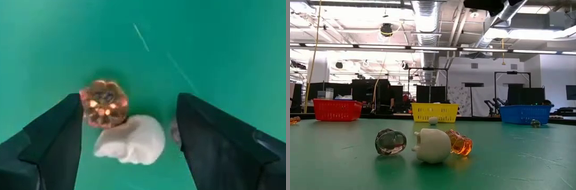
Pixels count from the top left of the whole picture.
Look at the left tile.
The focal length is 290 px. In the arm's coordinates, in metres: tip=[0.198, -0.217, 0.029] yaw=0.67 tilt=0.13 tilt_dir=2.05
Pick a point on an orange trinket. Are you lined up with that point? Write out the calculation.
Orange trinket: pixel (102, 101)
Where the gripper would land: (123, 86)
Gap right in the image ≈ -0.010 m
Gap up in the image ≈ -0.006 m
Image right, in the arm's axes = (cos(yaw), sin(yaw)) = (cos(0.67), sin(0.67)) = (0.784, 0.621)
Image up, in the arm's axes = (-sin(yaw), cos(yaw)) = (-0.621, 0.784)
Move = gap right · image right + gap up · image up = -0.010 · (0.784, 0.621) + (-0.006) · (-0.621, 0.784) = (-0.004, -0.011) m
Goal = tip + move = (0.198, -0.217) + (-0.004, -0.011) = (0.194, -0.228) m
Distance to move = √((-0.004)² + (-0.011)²) = 0.012 m
Lined up (within 0.02 m)? 0.012 < 0.02, so yes
